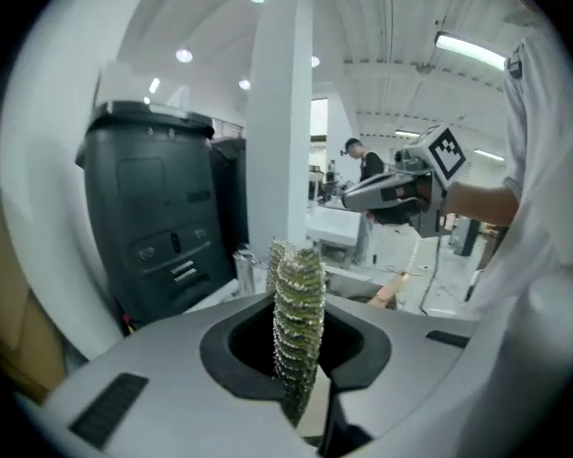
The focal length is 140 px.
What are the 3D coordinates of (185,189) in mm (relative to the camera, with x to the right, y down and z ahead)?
(-408, -157, 501)

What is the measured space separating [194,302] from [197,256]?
231 mm

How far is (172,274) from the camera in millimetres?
494

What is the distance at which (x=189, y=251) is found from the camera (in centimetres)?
56.0

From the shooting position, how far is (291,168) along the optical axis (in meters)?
0.560

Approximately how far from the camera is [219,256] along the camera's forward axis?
0.733 m

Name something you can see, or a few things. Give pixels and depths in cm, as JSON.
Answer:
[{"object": "scrubber", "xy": [297, 315], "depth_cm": 7.3}]

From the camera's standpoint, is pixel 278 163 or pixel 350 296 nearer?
pixel 350 296

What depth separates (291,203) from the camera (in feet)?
2.022

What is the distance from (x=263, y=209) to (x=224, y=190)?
0.430 m

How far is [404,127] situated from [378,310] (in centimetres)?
485.6

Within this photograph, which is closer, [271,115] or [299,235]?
[271,115]

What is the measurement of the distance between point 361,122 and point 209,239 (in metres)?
4.781

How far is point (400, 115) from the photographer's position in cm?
243.3

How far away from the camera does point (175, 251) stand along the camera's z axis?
0.500m

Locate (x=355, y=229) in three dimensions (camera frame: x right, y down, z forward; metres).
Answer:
(0.462, 0.009, 0.908)

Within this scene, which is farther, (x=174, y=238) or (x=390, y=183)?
(x=174, y=238)

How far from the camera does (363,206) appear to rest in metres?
0.189
